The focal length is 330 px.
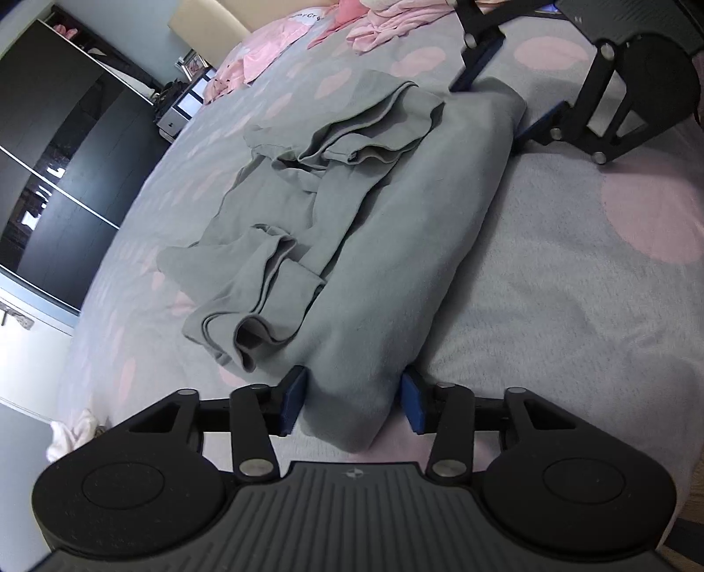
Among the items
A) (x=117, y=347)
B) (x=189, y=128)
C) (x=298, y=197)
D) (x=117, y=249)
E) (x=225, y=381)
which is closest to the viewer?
(x=225, y=381)

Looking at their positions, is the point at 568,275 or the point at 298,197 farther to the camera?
the point at 298,197

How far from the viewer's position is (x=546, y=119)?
0.464 feet

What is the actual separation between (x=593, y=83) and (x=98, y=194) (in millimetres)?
2572

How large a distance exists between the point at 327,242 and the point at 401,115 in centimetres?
10.1

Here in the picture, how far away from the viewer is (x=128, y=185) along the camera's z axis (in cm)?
185.7

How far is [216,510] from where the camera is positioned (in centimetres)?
4.5

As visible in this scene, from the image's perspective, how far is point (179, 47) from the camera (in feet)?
4.475

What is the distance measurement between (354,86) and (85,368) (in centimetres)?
86.1

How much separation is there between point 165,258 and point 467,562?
0.387 m

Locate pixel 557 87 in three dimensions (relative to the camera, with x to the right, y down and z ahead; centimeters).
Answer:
(14.6, -14.9, 16.8)

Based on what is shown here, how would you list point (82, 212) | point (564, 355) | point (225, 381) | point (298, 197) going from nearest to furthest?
point (564, 355)
point (225, 381)
point (298, 197)
point (82, 212)

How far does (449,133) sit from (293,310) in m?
0.133

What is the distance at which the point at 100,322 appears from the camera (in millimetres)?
662

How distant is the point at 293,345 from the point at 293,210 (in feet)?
0.456

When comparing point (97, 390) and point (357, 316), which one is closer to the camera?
point (357, 316)

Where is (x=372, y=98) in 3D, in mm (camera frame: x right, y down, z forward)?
(12, -135, 199)

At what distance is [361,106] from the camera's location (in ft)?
0.658

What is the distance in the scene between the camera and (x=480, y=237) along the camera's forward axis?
16.3cm

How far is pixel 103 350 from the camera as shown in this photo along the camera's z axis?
528mm

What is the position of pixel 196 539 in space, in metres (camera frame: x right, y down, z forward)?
(-0.026, 0.040, 0.038)

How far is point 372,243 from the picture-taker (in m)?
0.158

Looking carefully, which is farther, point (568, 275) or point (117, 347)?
point (117, 347)
